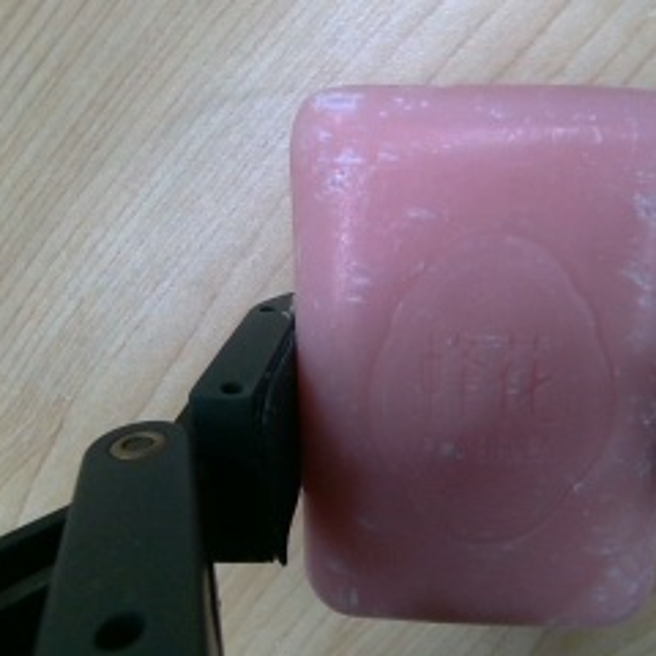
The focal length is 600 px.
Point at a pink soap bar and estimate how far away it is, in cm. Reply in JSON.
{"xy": [496, 198], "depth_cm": 7.0}
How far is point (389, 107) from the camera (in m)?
0.07
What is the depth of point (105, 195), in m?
0.13
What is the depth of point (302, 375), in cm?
8.0
